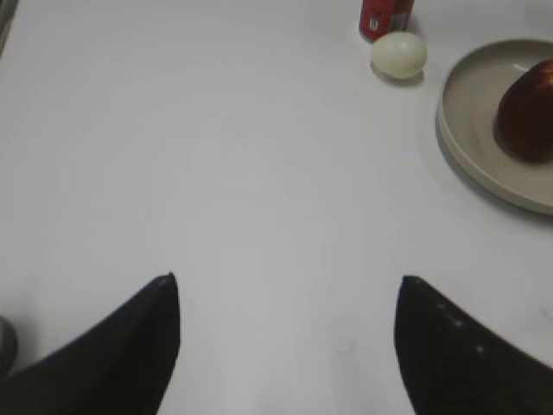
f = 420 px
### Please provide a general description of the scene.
A largely empty white surface is viewed from above, with two dark gripper fingers at the lower edge. Towards the upper right, a dark red rounded object rests on a beige dish, beside a small pale rounded object and a red item that is partly out of view. A dark object is also partly visible at the lower left edge.

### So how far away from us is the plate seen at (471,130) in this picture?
Approx. 43.3 cm.

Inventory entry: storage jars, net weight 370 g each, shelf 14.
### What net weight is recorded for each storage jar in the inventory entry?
370 g

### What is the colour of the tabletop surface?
White

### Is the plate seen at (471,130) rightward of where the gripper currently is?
Yep.

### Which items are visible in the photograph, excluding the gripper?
A beige dish, a dark red rounded object, a pale rounded object, a partly visible red item and a dark object at the left edge

